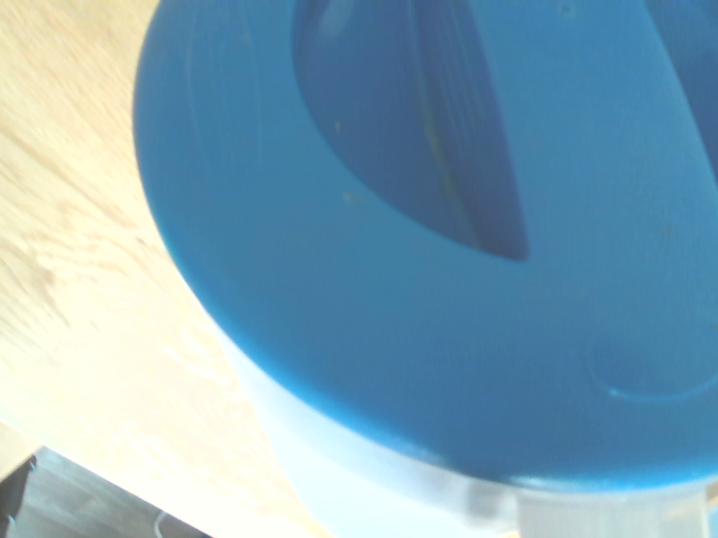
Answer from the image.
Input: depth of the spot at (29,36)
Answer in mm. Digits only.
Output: 294
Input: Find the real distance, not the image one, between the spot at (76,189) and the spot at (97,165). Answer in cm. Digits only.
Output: 1.8
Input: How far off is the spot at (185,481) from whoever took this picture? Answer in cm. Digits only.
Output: 48.1
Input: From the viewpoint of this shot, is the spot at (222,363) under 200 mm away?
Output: No.
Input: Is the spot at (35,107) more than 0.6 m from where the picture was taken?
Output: No.
